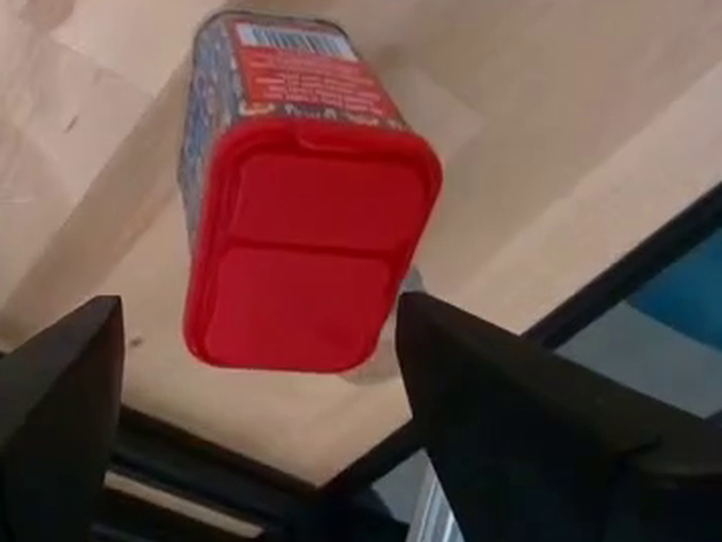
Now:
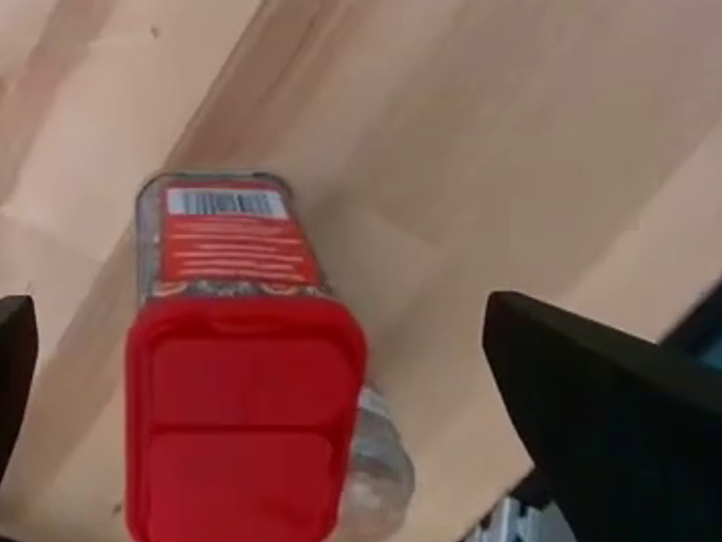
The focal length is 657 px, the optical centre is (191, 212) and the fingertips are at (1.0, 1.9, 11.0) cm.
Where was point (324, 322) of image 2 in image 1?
[408, 151]
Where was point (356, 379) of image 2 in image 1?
[425, 210]
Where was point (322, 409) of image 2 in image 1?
[391, 236]
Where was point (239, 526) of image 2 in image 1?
[290, 343]
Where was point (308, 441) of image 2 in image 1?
[371, 267]
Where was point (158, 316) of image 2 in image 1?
[250, 129]
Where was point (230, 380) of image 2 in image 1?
[311, 198]
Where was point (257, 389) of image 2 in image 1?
[334, 210]
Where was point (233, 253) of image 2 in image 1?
[313, 84]
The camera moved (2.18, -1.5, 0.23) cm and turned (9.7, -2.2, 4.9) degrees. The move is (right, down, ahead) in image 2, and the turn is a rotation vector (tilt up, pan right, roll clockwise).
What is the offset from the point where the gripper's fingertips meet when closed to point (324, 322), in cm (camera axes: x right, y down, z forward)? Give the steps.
Same point in image 1: (408, 151)
Lens distortion: small
With the camera's turn undone = (408, 151) rotated by (-9.7, 2.2, -4.9) degrees = (434, 243)
Shift in x = 434 − 324 = 110 px
Pixels from centre = 434 − 191 = 243 px
Depth = (focal length × move right − pixels from centre × move ahead) ÷ shift = (657 × 2.18 − 243 × 0.23) ÷ 110 = (1432.26 − 55.89) ÷ 110 = 1376.37 ÷ 110 = 12.5 cm
Right of the camera = (x − centre x) × depth ÷ focal length = (324 − 191) × 12.5 ÷ 657 = 2.5 cm
Down from the camera = (y − centre y) × depth ÷ focal length = (322 − 212) × 12.5 ÷ 657 = 2.1 cm
From the fingertips = (right, down, depth) − fingertips = (2.5, 2.1, 12.5) − (1.0, 1.9, 11.0) = (1.5, 0.2, 1.5) cm
If I closed now, would that point be between the fingertips? maybe
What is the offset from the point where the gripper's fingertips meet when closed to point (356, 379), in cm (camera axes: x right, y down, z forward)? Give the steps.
Same point in image 1: (425, 210)
Lens distortion: small
With the camera's turn undone = (425, 210) rotated by (-9.7, 2.2, -4.9) degrees = (461, 301)
Shift in x = 461 − 356 = 105 px
Pixels from centre = 461 − 191 = 270 px
Depth = (focal length × move right − pixels from centre × move ahead) ÷ shift = (657 × 2.18 − 270 × 0.23) ÷ 105 = (1432.26 − 62.1) ÷ 105 = 1370.16 ÷ 105 = 13.0 cm
Right of the camera = (x − centre x) × depth ÷ focal length = (356 − 191) × 13.0 ÷ 657 = 3.3 cm
Down from the camera = (y − centre y) × depth ÷ focal length = (379 − 212) × 13.0 ÷ 657 = 3.3 cm
From the fingertips = (right, down, depth) − fingertips = (3.3, 3.3, 13.0) − (1.0, 1.9, 11.0) = (2.3, 1.4, 2.0) cm
If I closed now, would that point be between the fingertips? no
